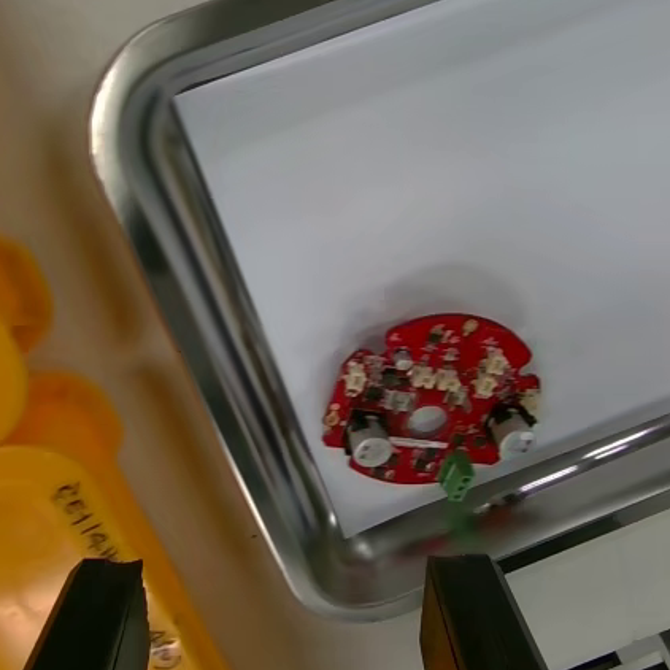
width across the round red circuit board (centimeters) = 9.7
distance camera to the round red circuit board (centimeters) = 26.1
